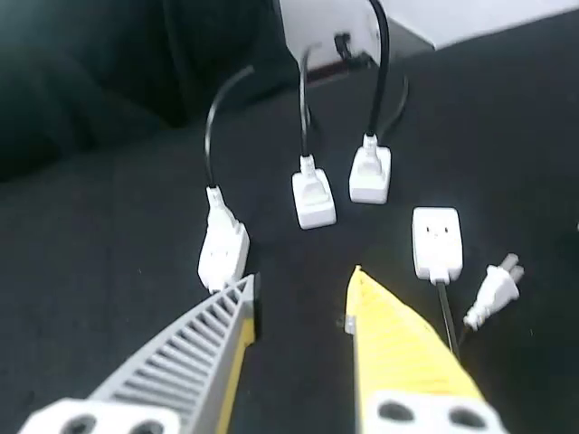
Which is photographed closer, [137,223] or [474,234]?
[474,234]

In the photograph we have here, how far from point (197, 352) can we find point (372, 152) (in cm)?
24.3

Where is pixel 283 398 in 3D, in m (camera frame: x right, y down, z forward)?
(0.002, 0.108, 0.240)

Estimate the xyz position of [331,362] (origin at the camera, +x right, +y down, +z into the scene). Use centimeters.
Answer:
(3.1, 9.1, 25.0)

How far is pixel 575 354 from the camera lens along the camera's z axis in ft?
0.751

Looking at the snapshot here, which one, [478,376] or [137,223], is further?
[137,223]

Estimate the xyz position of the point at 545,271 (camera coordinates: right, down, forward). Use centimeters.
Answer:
(17.1, 3.9, 26.5)

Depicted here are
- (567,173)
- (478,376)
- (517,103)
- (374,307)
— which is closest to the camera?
(374,307)

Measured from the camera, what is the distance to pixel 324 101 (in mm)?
443

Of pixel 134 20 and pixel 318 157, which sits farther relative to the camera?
pixel 134 20

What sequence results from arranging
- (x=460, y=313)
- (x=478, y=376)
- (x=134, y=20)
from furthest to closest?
(x=134, y=20) > (x=460, y=313) > (x=478, y=376)

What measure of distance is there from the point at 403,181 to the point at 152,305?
22.0cm

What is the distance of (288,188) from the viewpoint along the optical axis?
14.14 inches

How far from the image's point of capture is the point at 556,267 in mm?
267

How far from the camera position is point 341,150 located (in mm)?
382

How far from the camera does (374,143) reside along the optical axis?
300 millimetres

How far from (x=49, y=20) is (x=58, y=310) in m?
0.280

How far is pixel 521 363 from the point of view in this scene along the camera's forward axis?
23.1 centimetres

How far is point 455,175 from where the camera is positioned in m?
0.336

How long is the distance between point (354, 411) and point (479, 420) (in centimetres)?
17.4

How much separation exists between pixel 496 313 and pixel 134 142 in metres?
0.377

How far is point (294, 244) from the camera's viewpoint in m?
0.316

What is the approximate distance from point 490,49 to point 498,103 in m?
0.104
